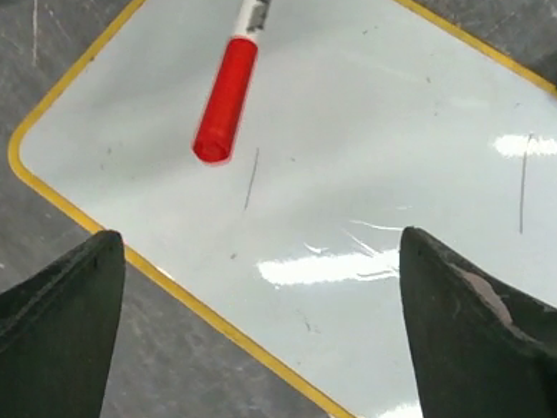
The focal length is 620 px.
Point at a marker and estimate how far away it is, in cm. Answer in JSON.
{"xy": [225, 103], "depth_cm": 18.8}
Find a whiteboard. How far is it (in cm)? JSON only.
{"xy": [403, 133], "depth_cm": 33.1}
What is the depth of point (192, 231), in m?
0.315
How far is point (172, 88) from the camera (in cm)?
33.7
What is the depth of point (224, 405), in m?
0.544
